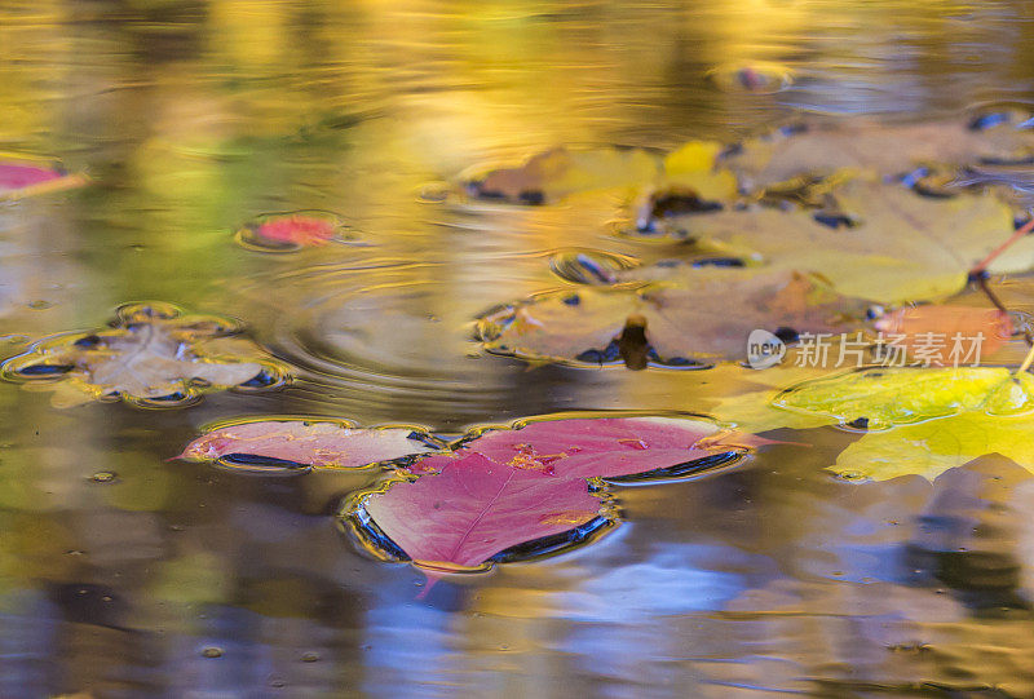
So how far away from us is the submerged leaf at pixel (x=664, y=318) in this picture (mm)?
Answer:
376mm
